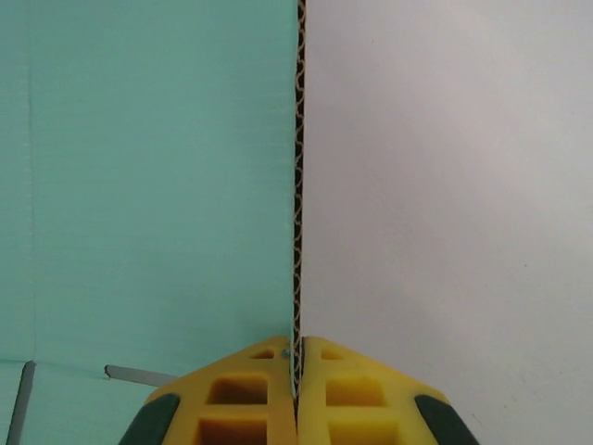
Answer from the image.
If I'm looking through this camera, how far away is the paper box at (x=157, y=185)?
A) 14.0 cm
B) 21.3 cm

A

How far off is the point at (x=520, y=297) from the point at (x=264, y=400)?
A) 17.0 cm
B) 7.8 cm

A

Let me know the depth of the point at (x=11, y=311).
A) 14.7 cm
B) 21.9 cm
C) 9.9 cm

A

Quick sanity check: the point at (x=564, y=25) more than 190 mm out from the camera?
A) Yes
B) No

A

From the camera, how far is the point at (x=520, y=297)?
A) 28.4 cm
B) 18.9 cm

B

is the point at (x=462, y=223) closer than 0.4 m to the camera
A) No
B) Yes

B

